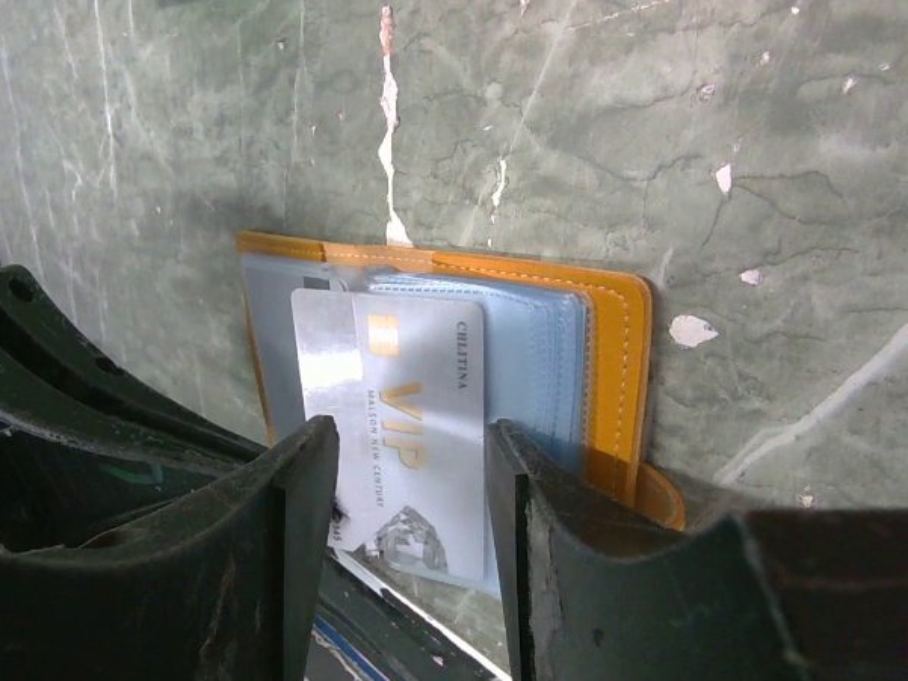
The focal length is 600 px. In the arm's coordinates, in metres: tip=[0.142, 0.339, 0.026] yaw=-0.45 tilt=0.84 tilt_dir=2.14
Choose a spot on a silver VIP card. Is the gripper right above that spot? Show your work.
Silver VIP card: pixel (392, 366)
Going straight down, the gripper lands at: (449, 410)
Error right in the image ≈ -0.020 m
Error up in the image ≈ 0.007 m
Image right, in the arm's axes = (cos(yaw), sin(yaw)) = (cos(-0.45), sin(-0.45)) = (0.900, -0.435)
Image up, in the arm's axes = (-sin(yaw), cos(yaw)) = (0.435, 0.900)
Move = error right * image right + error up * image up = -0.020 * (0.900, -0.435) + 0.007 * (0.435, 0.900) = (-0.015, 0.015) m
Target = tip + move = (0.142, 0.339) + (-0.015, 0.015) = (0.127, 0.354) m
Distance to move = sqrt((-0.015)^2 + 0.015^2) = 0.021 m
Lined up (within 0.02 m)? 0.021 >= 0.02, so no
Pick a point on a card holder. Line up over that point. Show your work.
Card holder: pixel (614, 468)
Going straight down, the gripper lands at: (449, 410)
Error right in the image ≈ 0.044 m
Error up in the image ≈ 0.003 m
Image right, in the arm's axes = (cos(yaw), sin(yaw)) = (cos(-0.45), sin(-0.45)) = (0.900, -0.435)
Image up, in the arm's axes = (-sin(yaw), cos(yaw)) = (0.435, 0.900)
Move = error right * image right + error up * image up = 0.044 * (0.900, -0.435) + 0.003 * (0.435, 0.900) = (0.041, -0.016) m
Target = tip + move = (0.142, 0.339) + (0.041, -0.016) = (0.183, 0.323) m
Distance to move = sqrt(0.041^2 + (-0.016)^2) = 0.044 m
Lined up before moving (within 0.02 m)? 0.044 >= 0.02, so no
